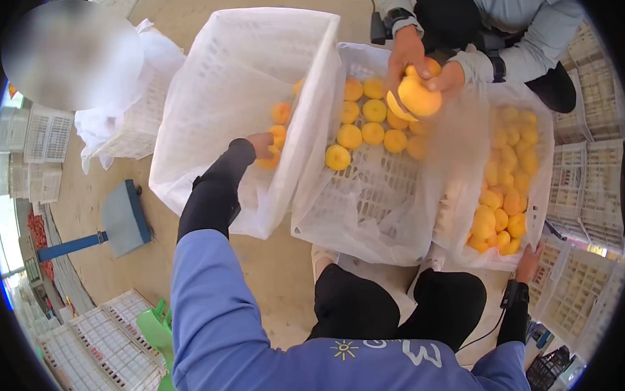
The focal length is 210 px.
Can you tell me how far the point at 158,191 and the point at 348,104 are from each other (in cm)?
57.1

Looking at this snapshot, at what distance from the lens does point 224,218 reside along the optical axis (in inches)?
11.62

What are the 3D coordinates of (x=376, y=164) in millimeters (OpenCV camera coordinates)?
(197, -93, 625)

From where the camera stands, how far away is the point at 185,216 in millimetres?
271

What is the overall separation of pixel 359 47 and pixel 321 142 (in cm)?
27.9

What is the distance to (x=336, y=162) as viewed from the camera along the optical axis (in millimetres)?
608

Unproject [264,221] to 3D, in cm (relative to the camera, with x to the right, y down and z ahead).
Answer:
(-9.2, 5.1, 40.1)

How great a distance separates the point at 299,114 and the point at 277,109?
287 mm

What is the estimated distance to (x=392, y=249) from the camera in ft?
1.635

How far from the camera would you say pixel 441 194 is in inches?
19.40

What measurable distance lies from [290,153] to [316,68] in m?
0.176

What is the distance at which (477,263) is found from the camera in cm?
35.0

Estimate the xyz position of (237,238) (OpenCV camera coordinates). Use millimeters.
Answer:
(-269, 155, 718)

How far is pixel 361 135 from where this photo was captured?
0.594m

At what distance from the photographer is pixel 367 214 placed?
0.642m

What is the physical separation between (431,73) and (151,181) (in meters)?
0.617

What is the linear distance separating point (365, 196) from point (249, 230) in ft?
1.238

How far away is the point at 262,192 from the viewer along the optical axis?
489 mm

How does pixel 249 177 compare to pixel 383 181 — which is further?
pixel 383 181
